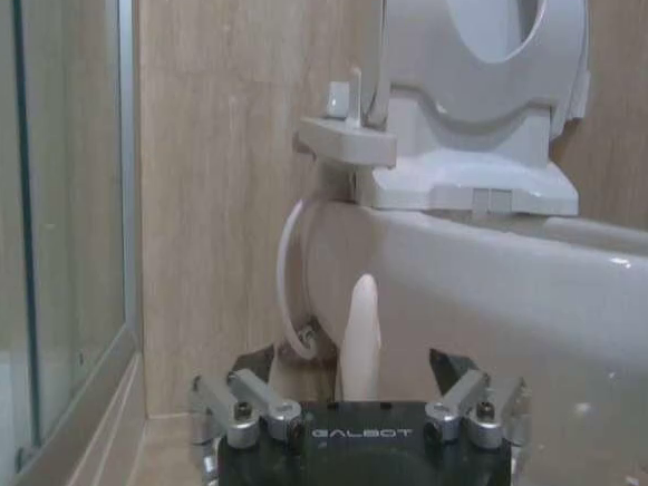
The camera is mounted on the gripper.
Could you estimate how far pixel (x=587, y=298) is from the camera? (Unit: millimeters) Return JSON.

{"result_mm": 301}

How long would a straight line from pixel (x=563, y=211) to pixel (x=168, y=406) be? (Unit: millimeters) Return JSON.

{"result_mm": 911}

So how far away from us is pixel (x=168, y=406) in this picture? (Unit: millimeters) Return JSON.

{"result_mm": 895}

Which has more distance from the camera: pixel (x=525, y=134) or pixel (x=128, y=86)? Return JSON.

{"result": "pixel (x=128, y=86)"}

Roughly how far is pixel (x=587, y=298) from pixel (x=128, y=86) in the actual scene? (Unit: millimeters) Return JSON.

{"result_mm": 883}

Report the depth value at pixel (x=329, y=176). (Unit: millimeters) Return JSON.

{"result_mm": 683}

